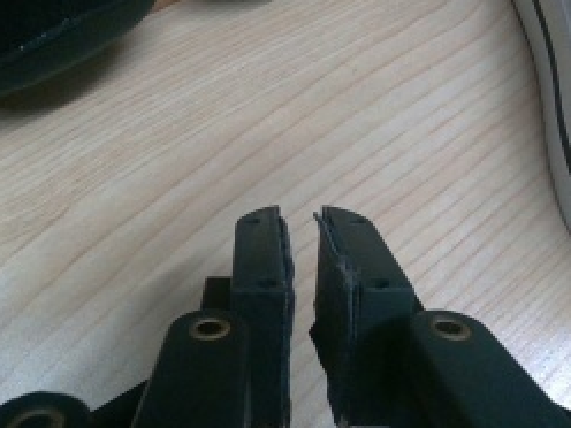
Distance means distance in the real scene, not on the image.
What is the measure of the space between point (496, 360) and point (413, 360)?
0.035 ft

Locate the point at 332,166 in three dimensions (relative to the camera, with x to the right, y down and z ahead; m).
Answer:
(0.014, -0.014, 0.152)

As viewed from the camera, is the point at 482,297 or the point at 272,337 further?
the point at 482,297

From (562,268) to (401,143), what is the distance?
58 mm

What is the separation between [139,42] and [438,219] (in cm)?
11.2

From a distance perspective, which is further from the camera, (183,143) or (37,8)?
(183,143)

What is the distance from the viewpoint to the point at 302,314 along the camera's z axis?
4.77 inches

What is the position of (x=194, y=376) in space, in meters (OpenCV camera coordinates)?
(-0.011, 0.020, 0.062)

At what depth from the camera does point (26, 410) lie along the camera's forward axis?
0.189ft

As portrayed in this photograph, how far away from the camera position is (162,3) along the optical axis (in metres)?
0.174

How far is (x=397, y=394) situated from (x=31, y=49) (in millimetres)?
114

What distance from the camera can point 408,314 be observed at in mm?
76

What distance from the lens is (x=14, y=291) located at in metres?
0.124

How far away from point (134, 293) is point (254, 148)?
0.056m

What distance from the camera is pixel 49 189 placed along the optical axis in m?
0.138

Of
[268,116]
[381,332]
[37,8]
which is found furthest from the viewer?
[268,116]

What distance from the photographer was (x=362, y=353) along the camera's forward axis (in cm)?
7.7

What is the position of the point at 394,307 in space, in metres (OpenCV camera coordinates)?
(0.016, 0.014, 0.075)

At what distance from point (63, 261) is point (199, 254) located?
0.036 meters

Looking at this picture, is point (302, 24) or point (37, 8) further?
point (302, 24)

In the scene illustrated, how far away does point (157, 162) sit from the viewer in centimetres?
14.6

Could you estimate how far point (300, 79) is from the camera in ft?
0.548

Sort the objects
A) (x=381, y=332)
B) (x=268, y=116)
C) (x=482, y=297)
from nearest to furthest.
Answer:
(x=381, y=332) → (x=482, y=297) → (x=268, y=116)
